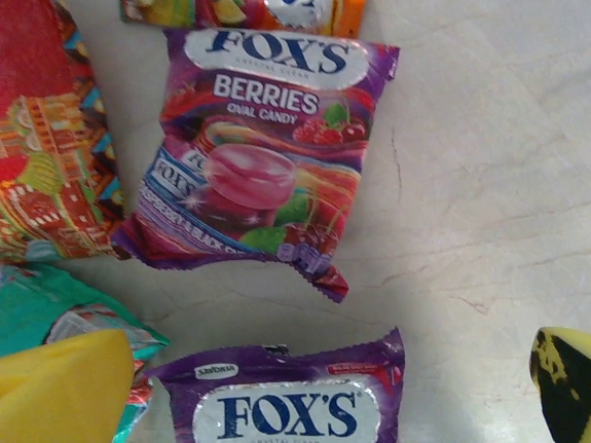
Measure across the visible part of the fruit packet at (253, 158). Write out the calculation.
Real span ≈ 12.5 cm
Edges: (231, 259), (281, 32)
Span in pixels = √((281 − 231)² + (259 − 32)²) = 232 px
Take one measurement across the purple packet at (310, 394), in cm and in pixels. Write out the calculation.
Real span ≈ 12.5 cm
Edges: (172, 410), (402, 385)
Span in pixels = √((402 − 172)² + (410 − 385)²) = 231 px
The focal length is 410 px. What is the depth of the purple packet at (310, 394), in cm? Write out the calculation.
Distance from the camera = focal length × real span ÷ span in pixels = 410 × 12.5 ÷ 231 = 22.2 cm
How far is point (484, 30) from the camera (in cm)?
23.2
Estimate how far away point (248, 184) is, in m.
0.198
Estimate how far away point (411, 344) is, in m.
0.226
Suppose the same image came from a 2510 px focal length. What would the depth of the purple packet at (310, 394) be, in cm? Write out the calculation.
Distance from the camera = focal length × real span ÷ span in pixels = 2510 × 12.5 ÷ 231 = 135.8 cm
